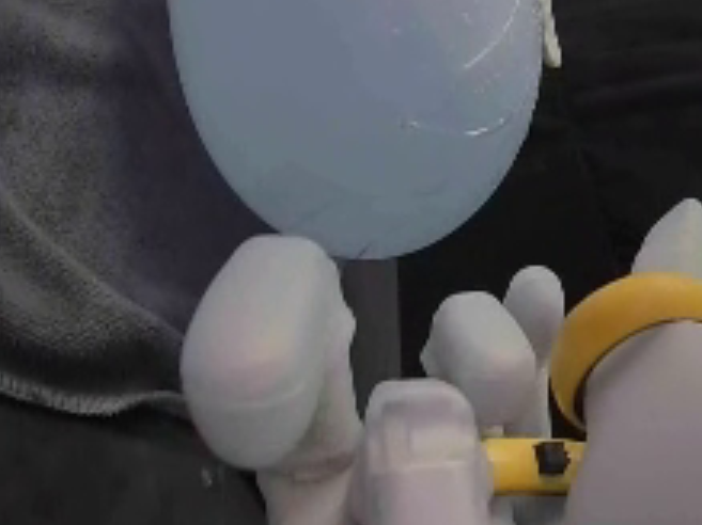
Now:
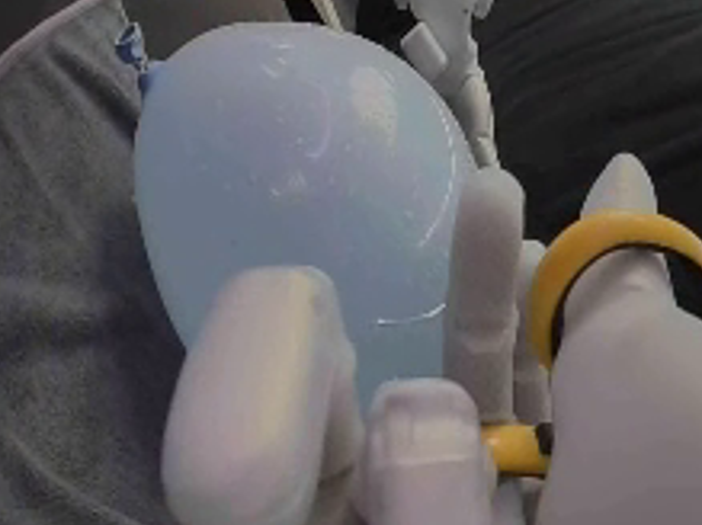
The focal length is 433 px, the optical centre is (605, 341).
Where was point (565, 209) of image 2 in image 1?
[598, 103]
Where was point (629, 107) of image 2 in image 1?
[684, 22]
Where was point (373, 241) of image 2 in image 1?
[422, 34]
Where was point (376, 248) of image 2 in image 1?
[424, 42]
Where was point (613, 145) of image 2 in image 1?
[659, 55]
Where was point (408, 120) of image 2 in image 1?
out of view
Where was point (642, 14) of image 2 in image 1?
out of view
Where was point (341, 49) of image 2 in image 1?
out of view
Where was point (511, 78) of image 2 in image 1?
out of view
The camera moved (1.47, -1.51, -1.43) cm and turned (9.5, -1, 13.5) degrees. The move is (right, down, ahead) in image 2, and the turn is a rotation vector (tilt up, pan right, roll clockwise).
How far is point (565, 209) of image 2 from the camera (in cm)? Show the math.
Same point in image 1: (598, 103)
Lens distortion: too large to triangulate
Estimated depth ≈ 113.2 cm
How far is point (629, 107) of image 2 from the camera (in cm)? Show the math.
Same point in image 1: (684, 22)
Lens distortion: too large to triangulate
Estimated depth ≈ 137.7 cm
